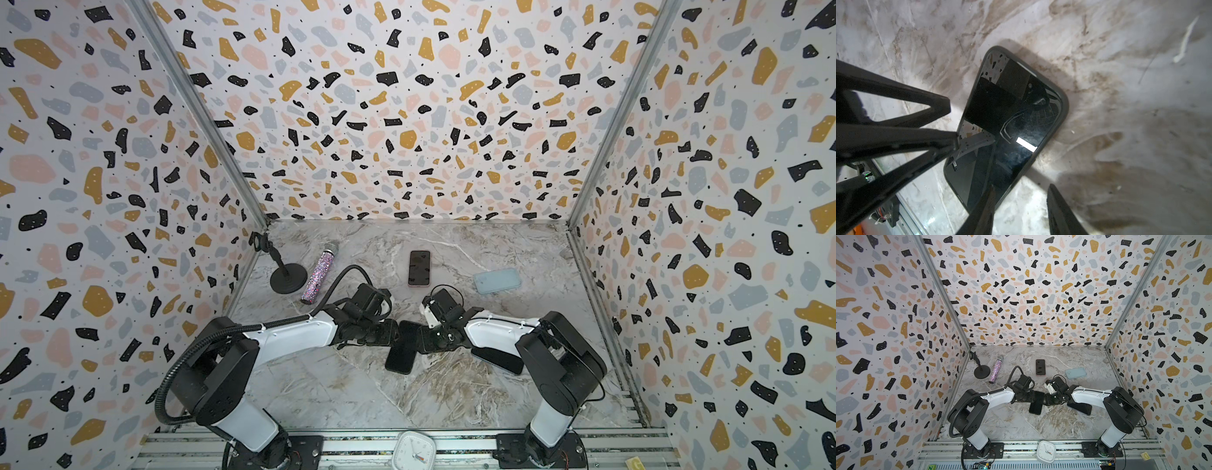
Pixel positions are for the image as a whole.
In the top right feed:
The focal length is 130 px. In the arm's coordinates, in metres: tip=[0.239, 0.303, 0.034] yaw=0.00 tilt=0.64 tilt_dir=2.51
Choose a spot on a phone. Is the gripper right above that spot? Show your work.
Phone: pixel (1008, 122)
Where the gripper would land: (1030, 179)
Error right in the picture ≈ -0.014 m
Error up in the picture ≈ 0.045 m
Picture right, in the arm's axes = (cos(yaw), sin(yaw)) = (cos(0.00), sin(0.00)) = (1.000, 0.000)
Picture up, in the arm's axes = (-sin(yaw), cos(yaw)) = (0.000, 1.000)
Move = error right · picture right + error up · picture up = -0.014 · (1.000, 0.000) + 0.045 · (0.000, 1.000) = (-0.014, 0.045) m
Target = tip + move = (0.239, 0.303) + (-0.014, 0.045) = (0.225, 0.348) m
Distance to move = √((-0.014)² + 0.045²) = 0.047 m
Lined up (within 0.02 m)? 0.047 ≥ 0.02, so no
